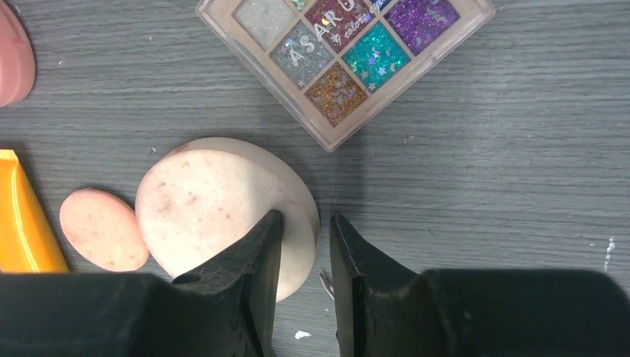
What's farther from the viewpoint: the surface at (478,180) or the surface at (116,304)?
the surface at (478,180)
How far is the surface at (84,85) from where the picture was taken, in cm?
14.5 centimeters
What distance separates the surface at (319,205) from the camera, in cm?
14.9 centimeters
Between the surface at (272,53) and the surface at (153,337), what's closest to the camera?
the surface at (153,337)
Range to the surface at (584,45), in cm?
10.5 centimeters
I'd like to know the distance between the surface at (272,53) and the surface at (478,180). (Unit: cm)
9.6 centimeters
